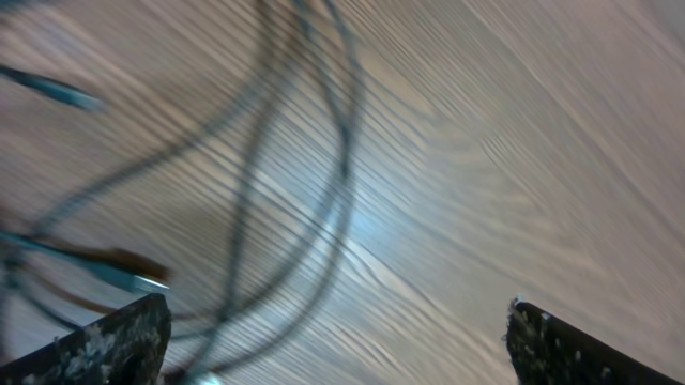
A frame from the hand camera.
Prompt: Looking at this photo, what's the depth of the spot at pixel x=91, y=166? No need to be exact.
Response: 20 centimetres

Prompt: Looking at this photo, what's the depth of the spot at pixel x=589, y=44? No need to be exact.
Response: 32 centimetres

Prompt: Looking at this photo, what's the depth of the spot at pixel x=422, y=152? No need to be exact.
Response: 27 centimetres

